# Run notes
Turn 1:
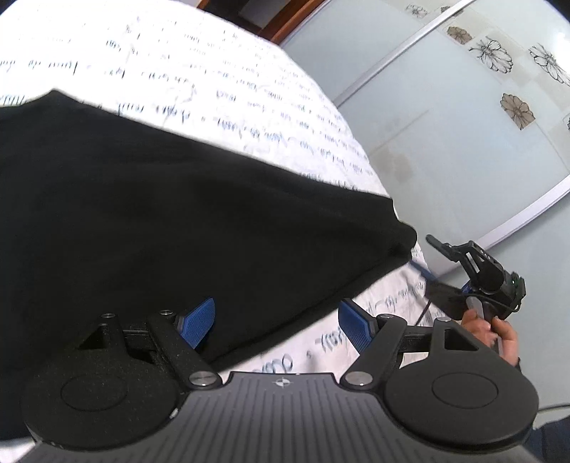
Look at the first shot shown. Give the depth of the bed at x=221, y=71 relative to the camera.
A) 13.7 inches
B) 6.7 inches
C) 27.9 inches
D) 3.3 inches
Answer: A) 13.7 inches
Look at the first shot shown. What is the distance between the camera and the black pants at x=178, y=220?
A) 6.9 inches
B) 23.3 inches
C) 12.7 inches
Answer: A) 6.9 inches
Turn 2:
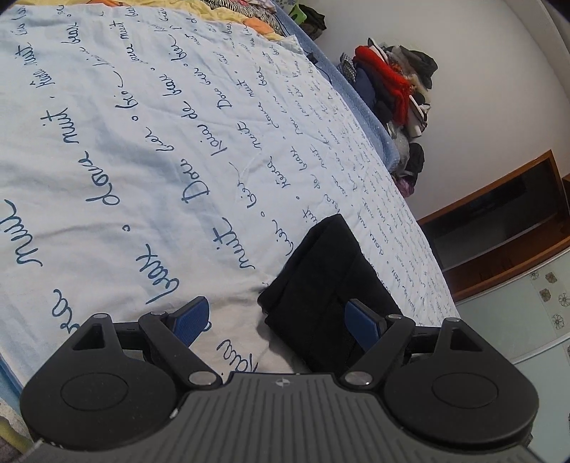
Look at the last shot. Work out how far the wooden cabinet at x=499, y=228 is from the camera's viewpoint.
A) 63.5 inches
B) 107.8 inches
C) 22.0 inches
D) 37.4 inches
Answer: B) 107.8 inches
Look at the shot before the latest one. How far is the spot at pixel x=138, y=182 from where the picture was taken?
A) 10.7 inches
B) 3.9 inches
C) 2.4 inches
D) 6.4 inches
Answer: D) 6.4 inches
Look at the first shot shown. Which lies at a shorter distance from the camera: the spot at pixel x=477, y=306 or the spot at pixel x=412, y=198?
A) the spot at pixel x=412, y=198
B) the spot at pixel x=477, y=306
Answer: B) the spot at pixel x=477, y=306
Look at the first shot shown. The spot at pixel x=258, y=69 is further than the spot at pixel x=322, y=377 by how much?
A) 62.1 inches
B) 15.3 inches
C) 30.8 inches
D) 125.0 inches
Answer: B) 15.3 inches
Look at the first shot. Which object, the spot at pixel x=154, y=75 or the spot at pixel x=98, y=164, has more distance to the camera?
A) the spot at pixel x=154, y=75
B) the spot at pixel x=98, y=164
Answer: A) the spot at pixel x=154, y=75
